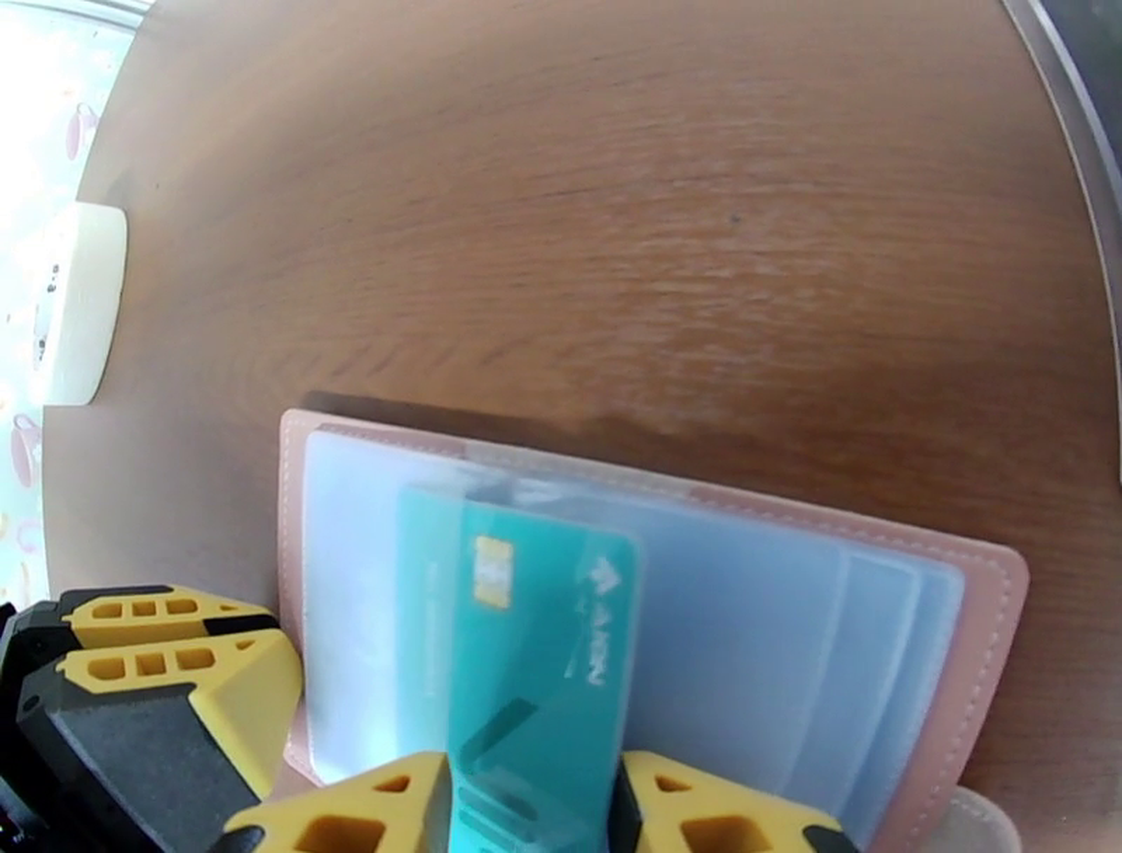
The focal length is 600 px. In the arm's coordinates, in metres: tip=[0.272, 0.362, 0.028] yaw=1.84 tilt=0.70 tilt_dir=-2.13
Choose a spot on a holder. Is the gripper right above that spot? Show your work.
Holder: at (989, 591)
Going straight down, the gripper lands at: (566, 758)
Error right in the picture ≈ 0.067 m
Error up in the picture ≈ 0.028 m
Picture right, in the arm's axes = (cos(yaw), sin(yaw)) = (cos(1.84), sin(1.84)) = (-0.266, 0.964)
Picture up, in the arm's axes = (-sin(yaw), cos(yaw)) = (-0.964, -0.266)
Move = error right · picture right + error up · picture up = 0.067 · (-0.266, 0.964) + 0.028 · (-0.964, -0.266) = (-0.045, 0.057) m
Goal = tip + move = (0.272, 0.362) + (-0.045, 0.057) = (0.227, 0.419) m
Length of the move = √((-0.045)² + 0.057²) = 0.073 m
Lined up (within 0.02 m)? 0.073 ≥ 0.02, so no
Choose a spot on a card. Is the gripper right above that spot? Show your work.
Card: at (542, 632)
Going straight down, the gripper lands at: (566, 758)
Error right in the picture ≈ -0.002 m
Error up in the picture ≈ 0.023 m
Picture right, in the arm's axes = (cos(yaw), sin(yaw)) = (cos(1.84), sin(1.84)) = (-0.266, 0.964)
Picture up, in the arm's axes = (-sin(yaw), cos(yaw)) = (-0.964, -0.266)
Move = error right · picture right + error up · picture up = -0.002 · (-0.266, 0.964) + 0.023 · (-0.964, -0.266) = (-0.022, -0.008) m
Goal = tip + move = (0.272, 0.362) + (-0.022, -0.008) = (0.250, 0.354) m
Length of the move = √((-0.022)² + (-0.008)²) = 0.023 m
Lined up (within 0.02 m)? 0.023 ≥ 0.02, so no
